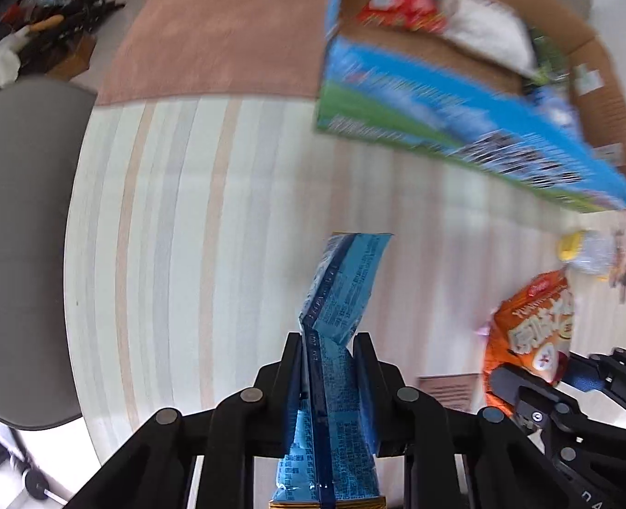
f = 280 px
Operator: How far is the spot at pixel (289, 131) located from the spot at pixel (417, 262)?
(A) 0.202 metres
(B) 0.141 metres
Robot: (B)
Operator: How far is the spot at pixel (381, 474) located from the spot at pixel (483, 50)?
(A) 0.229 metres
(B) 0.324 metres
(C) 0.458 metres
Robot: (C)
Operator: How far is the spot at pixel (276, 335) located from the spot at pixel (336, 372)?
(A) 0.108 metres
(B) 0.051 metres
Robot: (A)
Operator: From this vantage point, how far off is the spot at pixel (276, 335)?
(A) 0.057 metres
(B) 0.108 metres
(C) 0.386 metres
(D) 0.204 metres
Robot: (D)
